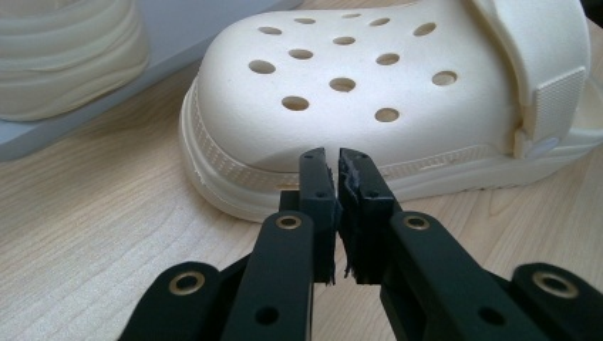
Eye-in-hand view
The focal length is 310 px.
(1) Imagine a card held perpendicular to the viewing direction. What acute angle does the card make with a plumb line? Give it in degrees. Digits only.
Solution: 59
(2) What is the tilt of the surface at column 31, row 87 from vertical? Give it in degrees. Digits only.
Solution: 4
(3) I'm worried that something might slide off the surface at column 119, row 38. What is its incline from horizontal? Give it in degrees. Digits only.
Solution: 85
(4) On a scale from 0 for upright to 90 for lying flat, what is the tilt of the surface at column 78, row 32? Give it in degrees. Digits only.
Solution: 16
